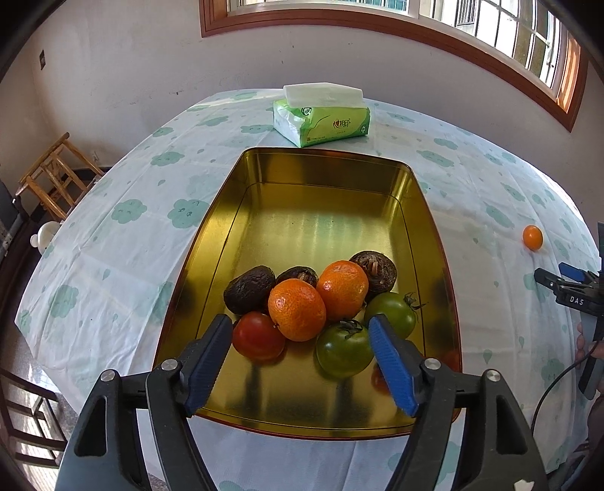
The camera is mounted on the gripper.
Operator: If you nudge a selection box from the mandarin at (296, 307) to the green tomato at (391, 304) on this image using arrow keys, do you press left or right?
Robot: Right
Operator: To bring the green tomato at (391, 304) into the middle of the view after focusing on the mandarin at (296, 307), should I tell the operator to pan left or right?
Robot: Right
